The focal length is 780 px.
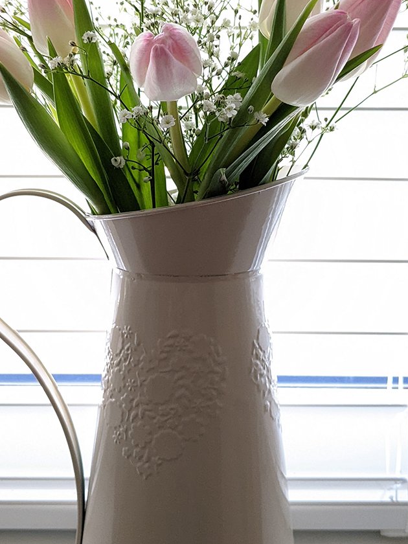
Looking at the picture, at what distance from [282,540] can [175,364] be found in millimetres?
168

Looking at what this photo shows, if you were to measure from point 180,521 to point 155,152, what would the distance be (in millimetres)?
261

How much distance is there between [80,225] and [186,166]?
0.29 m

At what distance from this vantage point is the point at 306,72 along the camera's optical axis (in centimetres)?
45

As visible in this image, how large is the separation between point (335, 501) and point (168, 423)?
329mm

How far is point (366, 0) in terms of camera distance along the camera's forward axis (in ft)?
1.58

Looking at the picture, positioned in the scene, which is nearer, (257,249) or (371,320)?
(257,249)

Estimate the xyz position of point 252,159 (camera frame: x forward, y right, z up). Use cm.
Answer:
(52, 3, 8)

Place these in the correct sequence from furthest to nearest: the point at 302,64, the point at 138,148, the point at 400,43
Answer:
the point at 400,43 → the point at 138,148 → the point at 302,64

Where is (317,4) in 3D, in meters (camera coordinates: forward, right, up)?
(0.49, 0.07, 0.17)

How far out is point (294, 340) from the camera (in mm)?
813

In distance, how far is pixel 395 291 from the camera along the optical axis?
813 mm

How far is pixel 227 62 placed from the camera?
507 millimetres

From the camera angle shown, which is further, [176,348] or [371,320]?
[371,320]

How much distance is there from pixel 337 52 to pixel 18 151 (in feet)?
1.34

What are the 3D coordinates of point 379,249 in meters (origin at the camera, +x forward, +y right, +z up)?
(0.80, 0.18, 0.02)

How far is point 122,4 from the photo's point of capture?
25.1 inches

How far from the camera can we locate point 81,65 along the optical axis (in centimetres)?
54

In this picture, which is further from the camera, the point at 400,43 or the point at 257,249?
the point at 400,43

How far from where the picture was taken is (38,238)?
780 millimetres

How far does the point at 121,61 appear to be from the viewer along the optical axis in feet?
1.76

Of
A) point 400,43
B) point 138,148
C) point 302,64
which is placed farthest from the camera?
point 400,43
